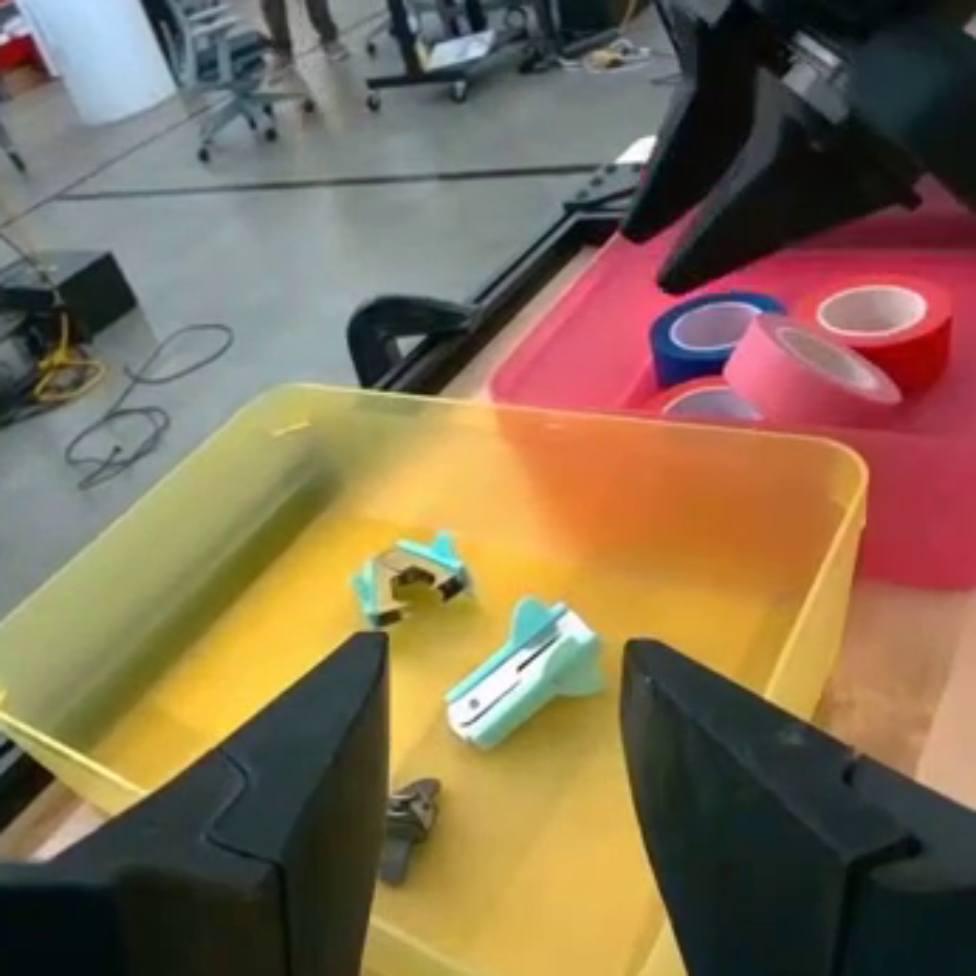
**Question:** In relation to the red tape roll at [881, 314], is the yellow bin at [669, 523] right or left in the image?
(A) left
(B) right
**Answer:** A

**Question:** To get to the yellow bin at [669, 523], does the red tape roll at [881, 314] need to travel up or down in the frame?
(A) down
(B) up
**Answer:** A

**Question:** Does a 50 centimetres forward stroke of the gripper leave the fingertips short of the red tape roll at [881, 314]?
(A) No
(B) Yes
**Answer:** A

